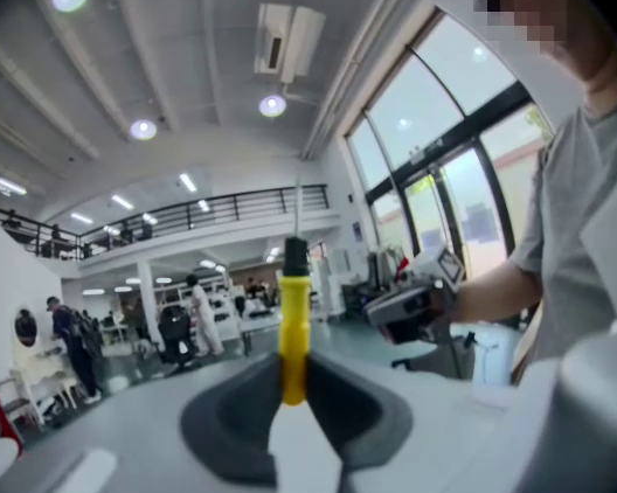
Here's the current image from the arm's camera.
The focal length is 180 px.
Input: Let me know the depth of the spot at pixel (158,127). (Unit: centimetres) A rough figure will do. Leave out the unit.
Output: 360
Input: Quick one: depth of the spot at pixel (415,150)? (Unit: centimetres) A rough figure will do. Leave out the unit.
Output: 245
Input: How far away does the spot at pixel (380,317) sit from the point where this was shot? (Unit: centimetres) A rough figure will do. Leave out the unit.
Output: 23
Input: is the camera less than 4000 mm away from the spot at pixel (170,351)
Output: yes
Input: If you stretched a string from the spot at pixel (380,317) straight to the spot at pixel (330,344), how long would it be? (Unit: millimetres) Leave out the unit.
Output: 2779
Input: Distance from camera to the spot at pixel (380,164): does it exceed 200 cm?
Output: yes
